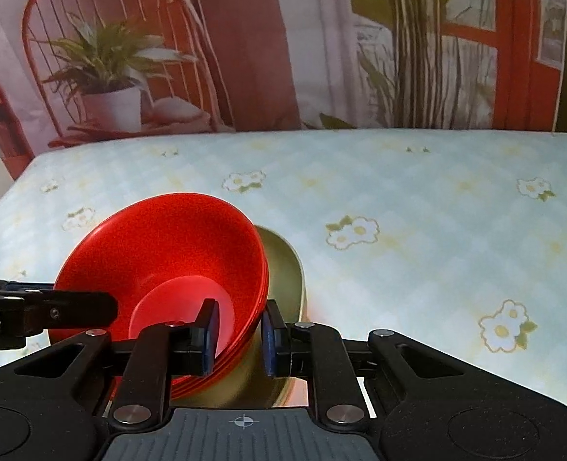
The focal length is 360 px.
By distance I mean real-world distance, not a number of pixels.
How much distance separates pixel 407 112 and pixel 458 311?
1.084 ft

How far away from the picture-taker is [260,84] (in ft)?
1.658

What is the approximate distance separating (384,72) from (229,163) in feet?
0.791

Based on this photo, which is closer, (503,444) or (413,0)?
(503,444)

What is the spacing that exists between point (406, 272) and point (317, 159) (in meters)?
0.180

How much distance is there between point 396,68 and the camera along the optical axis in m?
0.433

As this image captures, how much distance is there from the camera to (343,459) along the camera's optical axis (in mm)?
48

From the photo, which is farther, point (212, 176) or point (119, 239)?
point (212, 176)

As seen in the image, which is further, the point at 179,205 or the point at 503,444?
the point at 179,205

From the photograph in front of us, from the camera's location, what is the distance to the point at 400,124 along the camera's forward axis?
0.492 m

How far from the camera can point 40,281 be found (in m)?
0.315

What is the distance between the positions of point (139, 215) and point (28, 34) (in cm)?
61.3

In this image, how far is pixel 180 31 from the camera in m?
0.461

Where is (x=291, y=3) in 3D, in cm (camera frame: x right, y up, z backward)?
(1.8, 29.1, -40.5)

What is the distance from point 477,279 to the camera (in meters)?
0.247

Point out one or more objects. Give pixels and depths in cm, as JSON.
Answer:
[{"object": "printed backdrop", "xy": [208, 5], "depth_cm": 42.5}]

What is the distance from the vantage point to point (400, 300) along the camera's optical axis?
0.248 meters

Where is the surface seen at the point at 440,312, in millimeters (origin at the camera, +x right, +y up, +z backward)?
(111, -57, -234)
